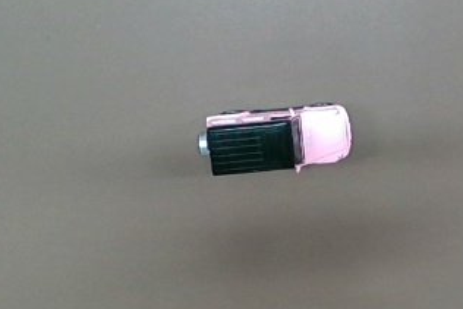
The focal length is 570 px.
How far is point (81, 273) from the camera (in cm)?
55.1
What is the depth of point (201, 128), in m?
0.526
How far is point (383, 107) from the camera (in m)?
0.525
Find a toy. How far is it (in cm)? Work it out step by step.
Position in the image: (280, 138)
Opposite edges: (200, 146), (350, 134)
Span in the image = √((350 - 200)² + (146 - 134)²) = 150 px
True span ≈ 12.9 cm
Distance from the camera = focal length · true span / span in the image = 570 · 12.9 / 150 = 49.0 cm
